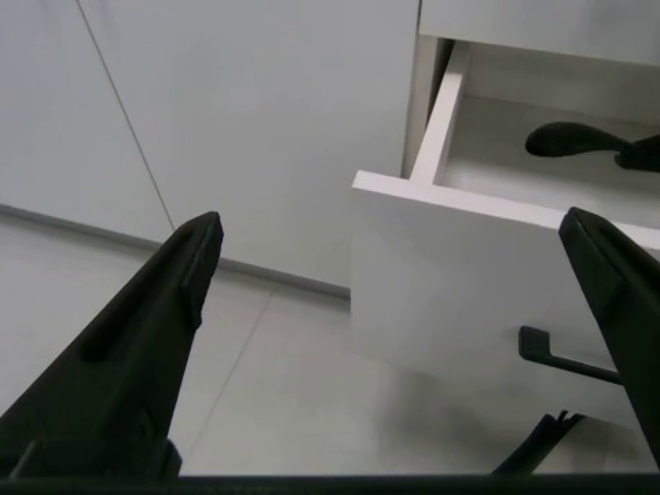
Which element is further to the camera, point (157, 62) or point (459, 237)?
point (157, 62)

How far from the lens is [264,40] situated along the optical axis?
48.1 cm

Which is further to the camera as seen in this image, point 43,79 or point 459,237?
point 43,79

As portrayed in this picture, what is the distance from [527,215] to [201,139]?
1.491 ft

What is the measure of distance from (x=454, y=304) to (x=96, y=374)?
0.295m

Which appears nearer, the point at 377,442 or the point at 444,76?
the point at 444,76

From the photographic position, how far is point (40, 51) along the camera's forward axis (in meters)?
0.590

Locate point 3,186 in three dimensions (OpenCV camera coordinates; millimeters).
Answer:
(-566, -106, 825)

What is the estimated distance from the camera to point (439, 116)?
1.325 ft

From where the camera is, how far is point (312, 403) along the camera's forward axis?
28.14 inches

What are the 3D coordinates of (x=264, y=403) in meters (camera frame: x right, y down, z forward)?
(-0.103, 0.249, 0.720)

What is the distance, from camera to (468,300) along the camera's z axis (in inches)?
13.05

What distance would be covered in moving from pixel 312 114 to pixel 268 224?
204 mm

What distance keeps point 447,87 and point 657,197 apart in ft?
0.999

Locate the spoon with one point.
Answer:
(571, 138)

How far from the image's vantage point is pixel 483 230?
0.283 meters

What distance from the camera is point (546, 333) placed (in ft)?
1.067

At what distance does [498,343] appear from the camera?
1.162 feet
